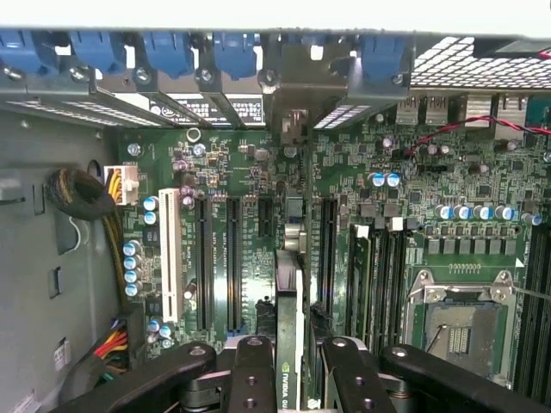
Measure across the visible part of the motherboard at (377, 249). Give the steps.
Physical span ≈ 27.1 cm
Opposite edges: (125, 245), (529, 252)
Apparent span = √((529 - 125)² + (252 - 245)²) = 404 px
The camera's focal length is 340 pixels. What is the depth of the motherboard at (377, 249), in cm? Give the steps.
Distance = focal length · physical span / apparent span = 340 · 27.1 / 404 = 22.8 cm
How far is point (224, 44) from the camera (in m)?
0.09
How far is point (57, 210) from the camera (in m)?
0.17
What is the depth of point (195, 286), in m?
0.23
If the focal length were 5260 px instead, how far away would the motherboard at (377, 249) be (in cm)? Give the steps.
Distance = focal length · physical span / apparent span = 5260 · 27.1 / 404 = 352.8 cm
